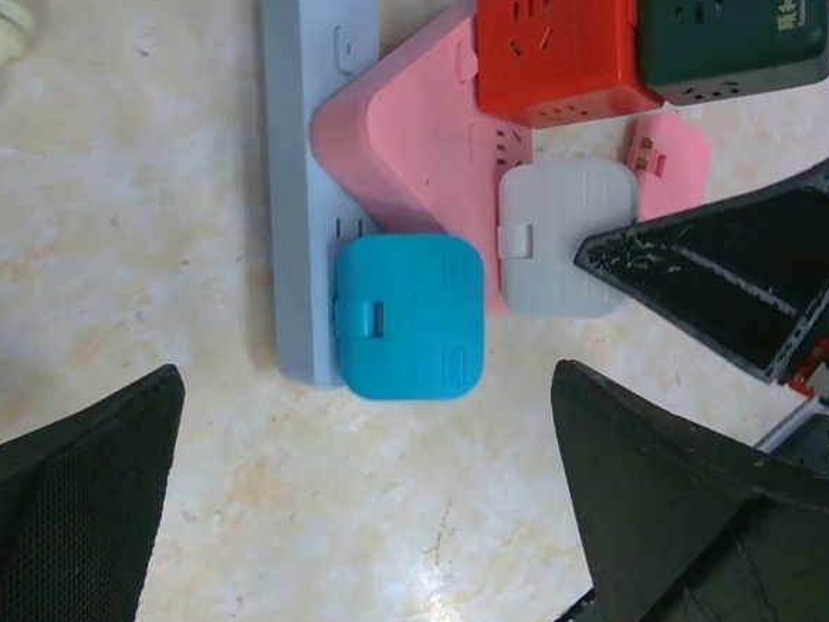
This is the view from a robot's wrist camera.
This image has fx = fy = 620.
Ranked by vertical place in the image, with rank 1 nearest the top edge, which of the red cube socket at (x=558, y=77) or the blue extension socket at (x=408, y=281) has the higher-numbered rank?
Answer: the blue extension socket
Going left to right through the image, is the blue extension socket at (x=408, y=281) the first of the blue extension socket at (x=408, y=281) and the red cube socket at (x=558, y=77) you would count?
Answer: yes
If you slide a card upward over the picture from the bottom, which of the pink adapter at (x=412, y=148) or the blue extension socket at (x=408, y=281) disappears sooner?
Answer: the blue extension socket
Seen from the camera, is the motion left or right when the hand shifts sideways from where the blue extension socket at (x=408, y=281) is to where the red cube socket at (x=558, y=77) is?
Answer: right
